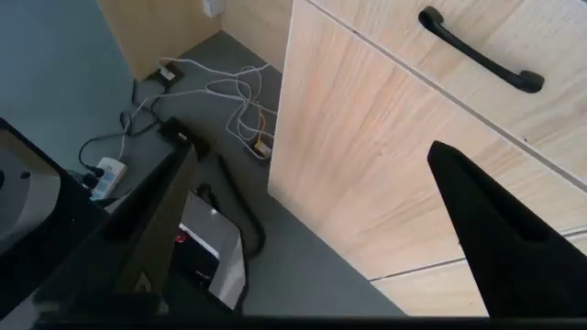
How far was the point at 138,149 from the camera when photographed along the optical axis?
1.149m

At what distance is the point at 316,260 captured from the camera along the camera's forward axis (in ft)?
3.371

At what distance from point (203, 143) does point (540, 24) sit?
1.076 m

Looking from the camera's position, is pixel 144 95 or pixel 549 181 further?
pixel 144 95

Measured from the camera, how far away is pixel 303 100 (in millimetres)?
541

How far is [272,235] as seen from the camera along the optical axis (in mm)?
1058

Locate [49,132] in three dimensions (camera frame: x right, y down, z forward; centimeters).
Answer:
(-96.1, -12.7, 116.1)

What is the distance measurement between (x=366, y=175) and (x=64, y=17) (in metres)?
1.623

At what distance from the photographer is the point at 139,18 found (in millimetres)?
1085

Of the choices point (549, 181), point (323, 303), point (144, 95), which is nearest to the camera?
point (549, 181)

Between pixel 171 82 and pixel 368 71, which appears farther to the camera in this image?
pixel 171 82

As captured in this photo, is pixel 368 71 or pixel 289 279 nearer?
pixel 368 71

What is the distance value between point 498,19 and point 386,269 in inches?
27.84

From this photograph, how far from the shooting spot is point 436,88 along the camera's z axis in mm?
348

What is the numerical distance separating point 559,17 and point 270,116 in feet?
3.466

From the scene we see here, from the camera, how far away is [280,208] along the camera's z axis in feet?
3.586

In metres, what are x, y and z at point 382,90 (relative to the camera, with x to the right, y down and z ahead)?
(0.122, -0.101, 0.401)

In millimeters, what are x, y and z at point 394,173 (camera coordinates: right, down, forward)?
(174, 16, 508)

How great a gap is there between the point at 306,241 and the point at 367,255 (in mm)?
259

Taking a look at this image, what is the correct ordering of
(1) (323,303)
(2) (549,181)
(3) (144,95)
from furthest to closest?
(3) (144,95)
(1) (323,303)
(2) (549,181)

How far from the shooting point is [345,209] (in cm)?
73.3

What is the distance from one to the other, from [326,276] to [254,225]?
30.6cm

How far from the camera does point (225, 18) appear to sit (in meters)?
1.346
